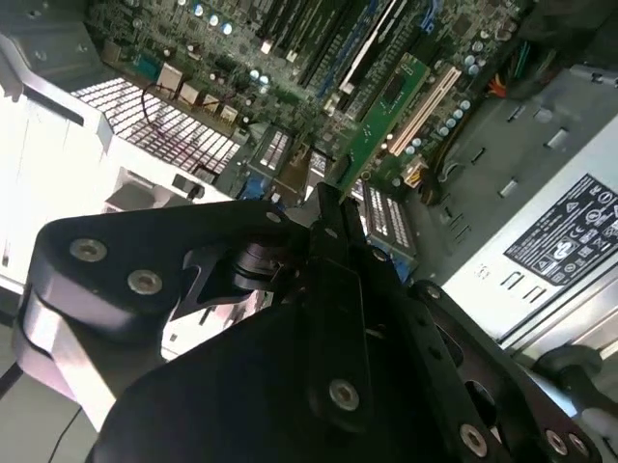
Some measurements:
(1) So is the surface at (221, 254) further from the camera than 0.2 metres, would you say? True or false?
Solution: false
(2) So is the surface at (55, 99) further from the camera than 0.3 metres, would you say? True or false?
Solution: false
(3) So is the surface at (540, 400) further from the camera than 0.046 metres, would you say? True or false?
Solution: true
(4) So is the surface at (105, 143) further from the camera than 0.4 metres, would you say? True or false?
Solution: false
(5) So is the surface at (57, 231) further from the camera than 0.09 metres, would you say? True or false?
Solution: false
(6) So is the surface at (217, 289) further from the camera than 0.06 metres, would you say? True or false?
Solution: true
